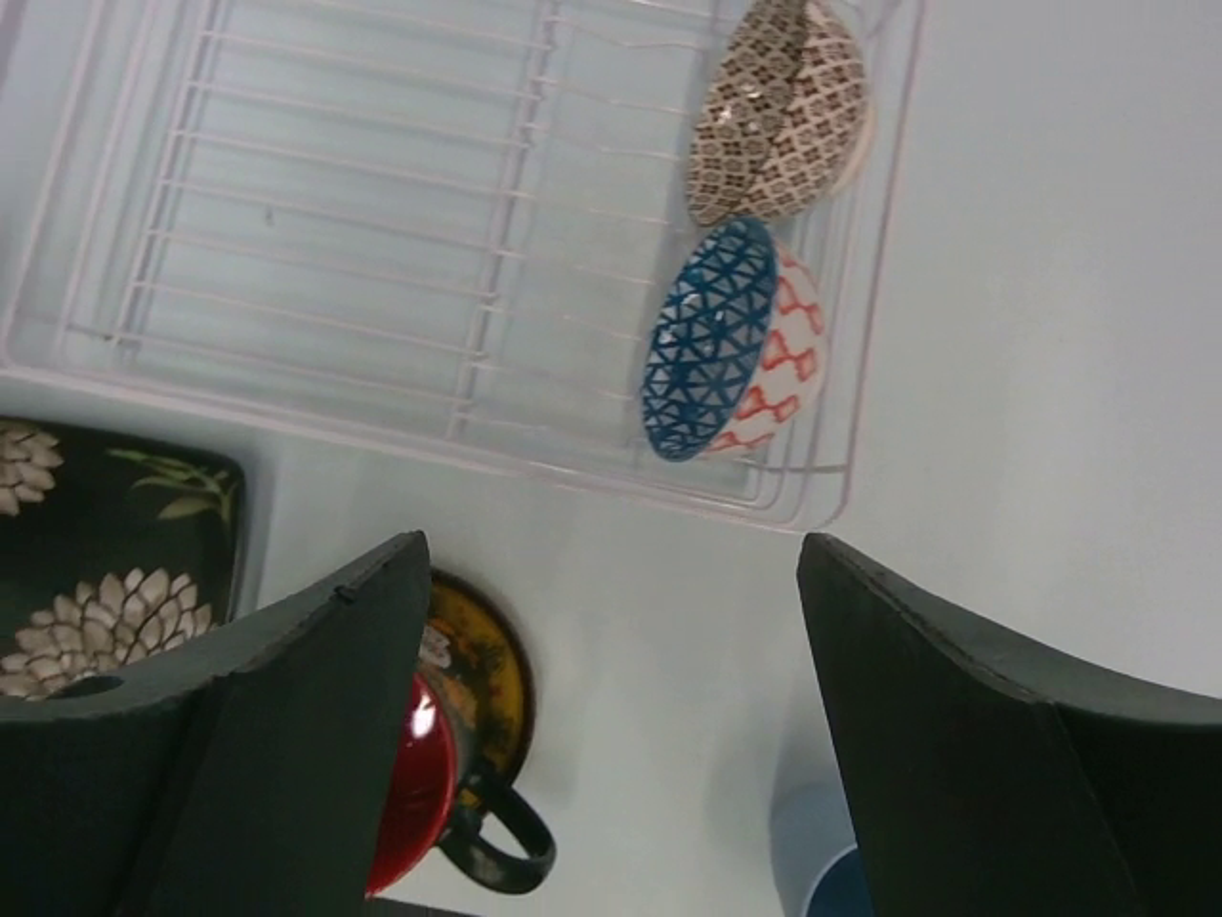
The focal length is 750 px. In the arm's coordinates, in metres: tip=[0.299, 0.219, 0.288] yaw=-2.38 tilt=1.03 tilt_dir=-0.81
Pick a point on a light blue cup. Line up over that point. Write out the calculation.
Light blue cup: at (816, 860)
Spot straight below the gripper: (613, 558)
Offset right in the image ≈ 0.088 m
Offset up in the image ≈ -0.132 m
Image right, in the arm's axes = (cos(yaw), sin(yaw)) = (cos(-2.38), sin(-2.38)) = (-0.724, -0.690)
Image up, in the arm's axes = (-sin(yaw), cos(yaw)) = (0.690, -0.724)
Move = offset right × image right + offset up × image up = 0.088 × (-0.724, -0.690) + (-0.132) × (0.690, -0.724) = (-0.155, 0.035) m
New position = tip + move = (0.299, 0.219) + (-0.155, 0.035) = (0.144, 0.254) m
Length of the move = √((-0.155)² + 0.035²) = 0.159 m
Already lined up (within 0.02 m)? 0.159 ≥ 0.02, so no
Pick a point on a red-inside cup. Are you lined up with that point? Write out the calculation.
Red-inside cup: at (413, 816)
Spot straight below the gripper: (613, 558)
Offset right in the image ≈ -0.083 m
Offset up in the image ≈ -0.109 m
Image right, in the arm's axes = (cos(yaw), sin(yaw)) = (cos(-2.38), sin(-2.38)) = (-0.724, -0.690)
Image up, in the arm's axes = (-sin(yaw), cos(yaw)) = (0.690, -0.724)
Move = offset right × image right + offset up × image up = -0.083 × (-0.724, -0.690) + (-0.109) × (0.690, -0.724) = (-0.015, 0.136) m
New position = tip + move = (0.299, 0.219) + (-0.015, 0.136) = (0.284, 0.355) m
Length of the move = √((-0.015)² + 0.136²) = 0.137 m
Lined up (within 0.02 m)? 0.137 ≥ 0.02, so no
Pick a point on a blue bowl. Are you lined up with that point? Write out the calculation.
Blue bowl: at (711, 333)
Spot straight below the gripper: (613, 558)
Offset right in the image ≈ 0.050 m
Offset up in the image ≈ 0.112 m
Image right, in the arm's axes = (cos(yaw), sin(yaw)) = (cos(-2.38), sin(-2.38)) = (-0.724, -0.690)
Image up, in the arm's axes = (-sin(yaw), cos(yaw)) = (0.690, -0.724)
Move = offset right × image right + offset up × image up = 0.050 × (-0.724, -0.690) + 0.112 × (0.690, -0.724) = (0.041, -0.116) m
New position = tip + move = (0.299, 0.219) + (0.041, -0.116) = (0.340, 0.103) m
Length of the move = √(0.041² + (-0.116)²) = 0.123 m
Lined up (within 0.02 m)? 0.123 ≥ 0.02, so no
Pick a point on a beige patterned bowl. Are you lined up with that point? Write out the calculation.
Beige patterned bowl: at (812, 157)
Spot straight below the gripper: (613, 558)
Offset right in the image ≈ 0.095 m
Offset up in the image ≈ 0.186 m
Image right, in the arm's axes = (cos(yaw), sin(yaw)) = (cos(-2.38), sin(-2.38)) = (-0.724, -0.690)
Image up, in the arm's axes = (-sin(yaw), cos(yaw)) = (0.690, -0.724)
Move = offset right × image right + offset up × image up = 0.095 × (-0.724, -0.690) + 0.186 × (0.690, -0.724) = (0.060, -0.200) m
New position = tip + move = (0.299, 0.219) + (0.060, -0.200) = (0.359, 0.019) m
Length of the move = √(0.060² + (-0.200)²) = 0.209 m
Lined up (within 0.02 m)? 0.209 ≥ 0.02, so no
